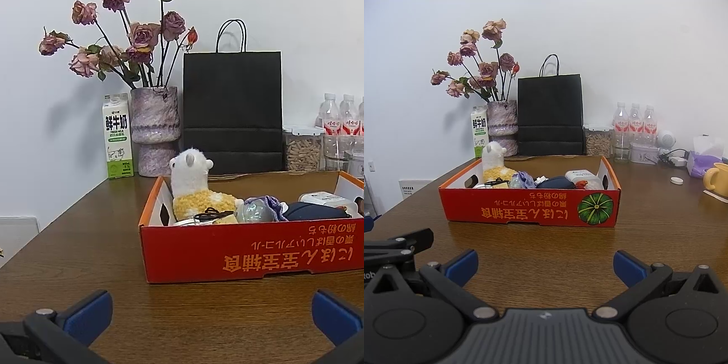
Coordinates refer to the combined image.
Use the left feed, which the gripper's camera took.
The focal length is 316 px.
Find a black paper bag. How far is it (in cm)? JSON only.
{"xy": [232, 110], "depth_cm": 76.7}
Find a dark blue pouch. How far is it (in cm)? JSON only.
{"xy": [317, 211], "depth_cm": 39.6}
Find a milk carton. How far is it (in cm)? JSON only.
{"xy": [119, 139], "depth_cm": 81.7}
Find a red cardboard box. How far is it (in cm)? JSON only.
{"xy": [274, 251], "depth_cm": 33.9}
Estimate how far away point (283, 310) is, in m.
0.30
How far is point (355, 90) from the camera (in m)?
0.82
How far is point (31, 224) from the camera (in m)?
1.02
